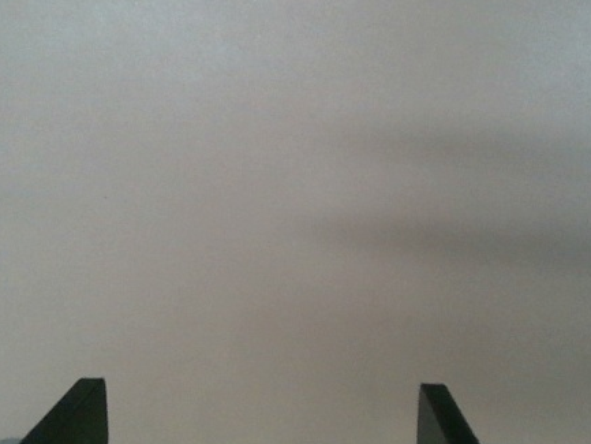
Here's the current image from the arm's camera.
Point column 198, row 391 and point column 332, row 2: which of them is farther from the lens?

point column 198, row 391

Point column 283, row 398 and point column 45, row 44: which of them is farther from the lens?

point column 283, row 398

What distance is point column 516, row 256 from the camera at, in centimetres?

approximately 59.3 cm

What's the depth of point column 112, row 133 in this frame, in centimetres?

approximately 58.2 cm

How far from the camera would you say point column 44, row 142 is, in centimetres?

approximately 58.9 cm

